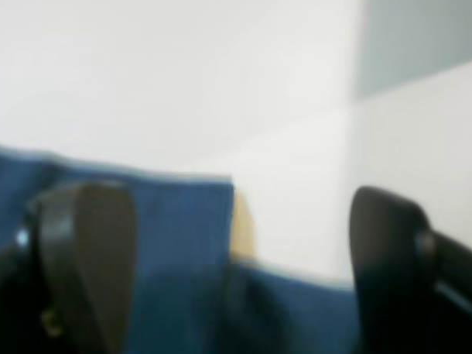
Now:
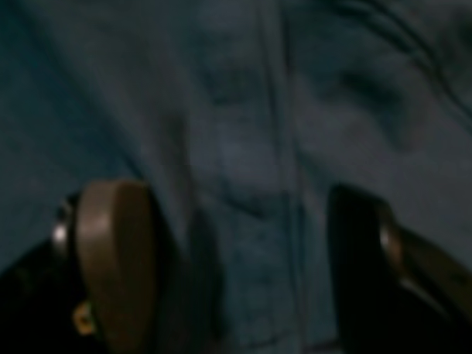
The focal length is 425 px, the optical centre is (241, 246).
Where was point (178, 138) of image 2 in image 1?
out of view
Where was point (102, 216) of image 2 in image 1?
moved
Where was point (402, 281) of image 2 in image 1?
on the gripper
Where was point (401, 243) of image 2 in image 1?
on the gripper
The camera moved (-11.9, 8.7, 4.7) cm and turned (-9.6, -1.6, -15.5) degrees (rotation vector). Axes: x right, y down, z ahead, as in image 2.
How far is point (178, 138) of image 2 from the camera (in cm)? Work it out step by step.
Same point in image 1: out of view, so can't triangulate
Depth by eye ~ 10.8 cm
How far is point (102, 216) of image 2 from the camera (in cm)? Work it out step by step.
Same point in image 1: it moved, so can't triangulate
Depth by eye ~ 7.8 cm
